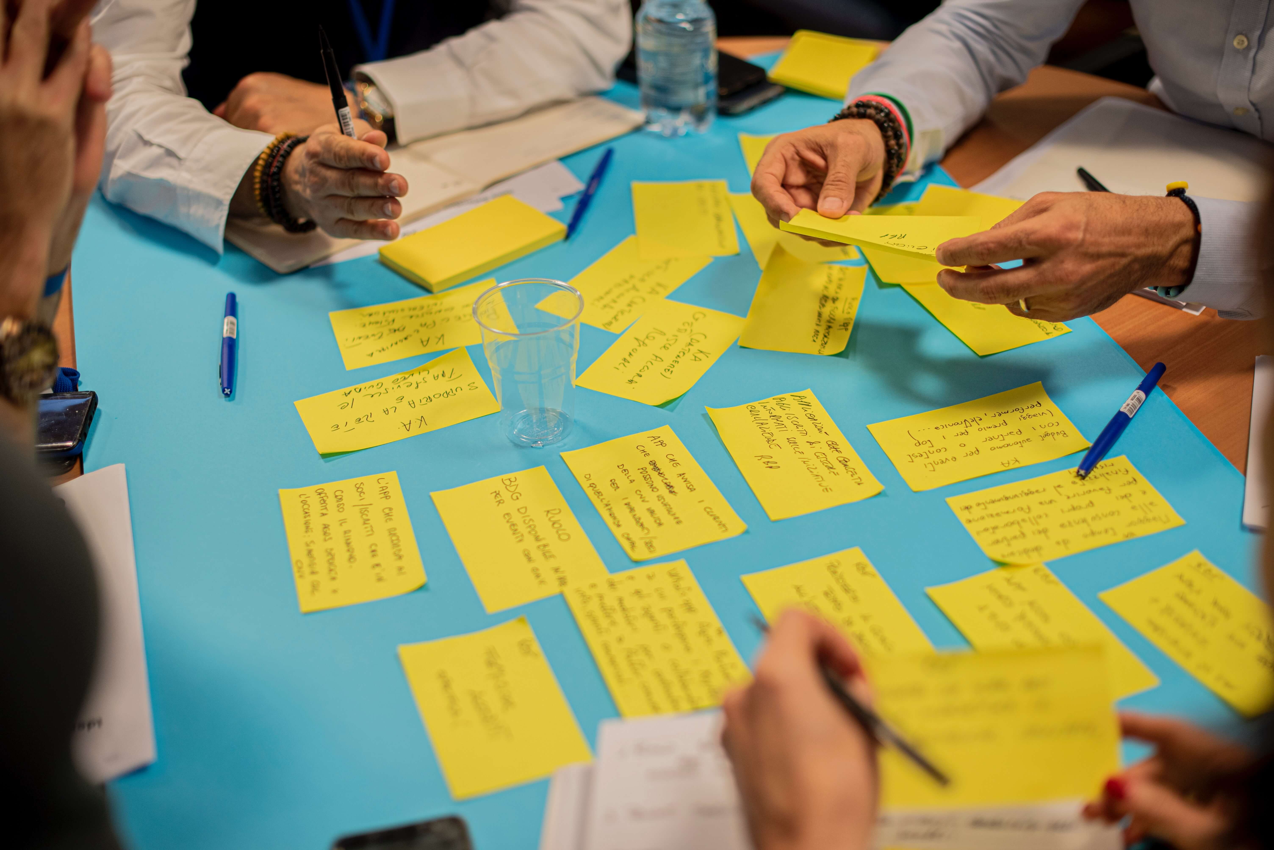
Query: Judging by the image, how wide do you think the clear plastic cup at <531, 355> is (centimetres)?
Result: 5.9 cm
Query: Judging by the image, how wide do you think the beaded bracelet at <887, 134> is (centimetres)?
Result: 7.0 cm
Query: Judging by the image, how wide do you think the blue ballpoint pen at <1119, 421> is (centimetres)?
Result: 1.1 cm
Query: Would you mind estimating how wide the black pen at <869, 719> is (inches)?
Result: 0.3 in
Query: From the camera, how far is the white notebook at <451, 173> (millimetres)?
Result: 930 mm
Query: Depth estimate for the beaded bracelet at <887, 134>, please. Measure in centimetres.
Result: 85.2 cm
